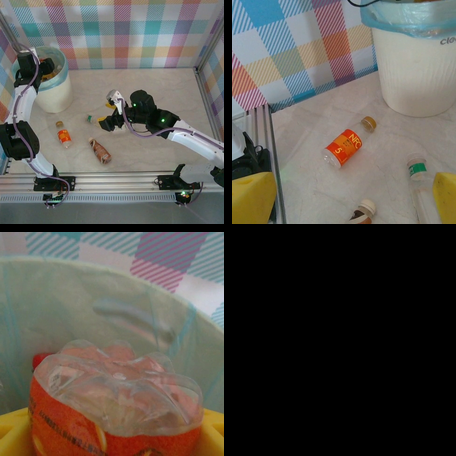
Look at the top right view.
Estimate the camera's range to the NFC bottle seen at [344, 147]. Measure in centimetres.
41.9 centimetres
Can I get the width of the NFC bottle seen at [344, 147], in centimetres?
5.4 centimetres
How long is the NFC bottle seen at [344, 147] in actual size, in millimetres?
158 millimetres
